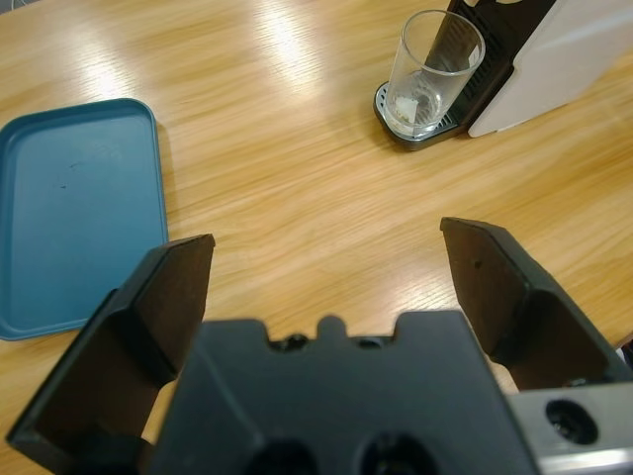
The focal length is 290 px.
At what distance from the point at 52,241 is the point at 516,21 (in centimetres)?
44.9

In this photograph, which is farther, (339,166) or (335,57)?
(335,57)

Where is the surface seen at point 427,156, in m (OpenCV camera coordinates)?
(0.122, -0.116, 0.341)

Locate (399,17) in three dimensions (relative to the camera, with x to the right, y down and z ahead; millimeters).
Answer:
(104, -326, 397)

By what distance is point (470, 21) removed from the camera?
0.835 ft

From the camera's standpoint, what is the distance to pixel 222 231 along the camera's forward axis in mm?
299

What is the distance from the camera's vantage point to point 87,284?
0.897 feet

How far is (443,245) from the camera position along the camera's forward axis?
31.3 cm

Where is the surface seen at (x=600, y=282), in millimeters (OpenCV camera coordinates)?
(304, 29, 316)

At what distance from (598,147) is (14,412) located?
0.685m

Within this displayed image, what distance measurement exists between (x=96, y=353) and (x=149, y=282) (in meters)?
0.021

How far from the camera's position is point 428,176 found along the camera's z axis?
33.4 cm

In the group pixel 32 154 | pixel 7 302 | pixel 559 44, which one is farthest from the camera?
pixel 32 154

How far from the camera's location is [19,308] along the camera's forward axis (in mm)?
264

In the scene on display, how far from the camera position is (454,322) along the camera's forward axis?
0.056 m

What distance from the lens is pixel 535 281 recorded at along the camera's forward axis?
7.3cm

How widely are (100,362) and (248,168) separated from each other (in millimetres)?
281

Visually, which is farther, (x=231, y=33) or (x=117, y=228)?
(x=231, y=33)

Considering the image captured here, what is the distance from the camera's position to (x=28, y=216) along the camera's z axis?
286 millimetres

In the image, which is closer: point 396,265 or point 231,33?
point 396,265

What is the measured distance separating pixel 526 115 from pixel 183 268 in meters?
0.421

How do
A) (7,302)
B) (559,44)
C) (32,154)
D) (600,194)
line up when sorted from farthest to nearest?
(600,194) > (32,154) > (7,302) > (559,44)
